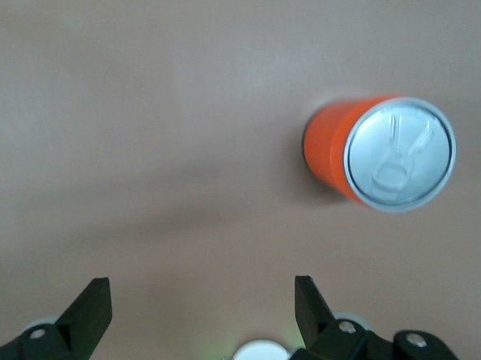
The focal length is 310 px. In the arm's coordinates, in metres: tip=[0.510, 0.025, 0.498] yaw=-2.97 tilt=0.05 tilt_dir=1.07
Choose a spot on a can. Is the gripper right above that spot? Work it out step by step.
Can: pixel (382, 150)
Spot straight below the gripper: (223, 158)
Gap right in the image ≈ 0.234 m
Gap up in the image ≈ 0.037 m
Image right, in the arm's axes = (cos(yaw), sin(yaw)) = (cos(-2.97), sin(-2.97)) = (-0.985, -0.171)
Image up, in the arm's axes = (-sin(yaw), cos(yaw)) = (0.171, -0.985)
Move = gap right × image right + gap up × image up = 0.234 × (-0.985, -0.171) + 0.037 × (0.171, -0.985) = (-0.224, -0.076) m
Target = tip + move = (0.510, 0.025) + (-0.224, -0.076) = (0.286, -0.051) m
Distance to move = √((-0.224)² + (-0.076)²) = 0.237 m
Lined up (within 0.02 m)? 0.237 ≥ 0.02, so no
